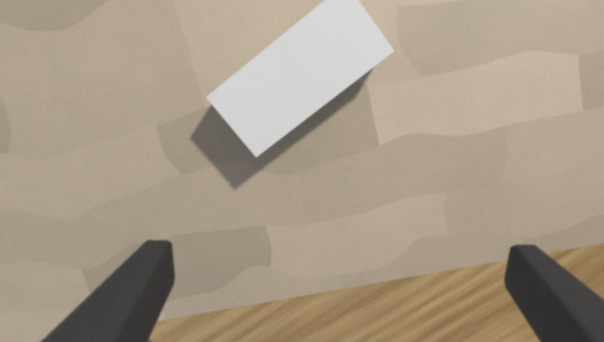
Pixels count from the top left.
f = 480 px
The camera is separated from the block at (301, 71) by 22.4 cm.
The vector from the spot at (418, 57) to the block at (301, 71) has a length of 7.0 cm.
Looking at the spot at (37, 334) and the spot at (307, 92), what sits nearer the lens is the spot at (307, 92).
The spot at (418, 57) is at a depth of 25.3 cm.
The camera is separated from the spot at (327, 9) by 21.6 cm.
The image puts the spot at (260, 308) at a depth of 30.1 cm.
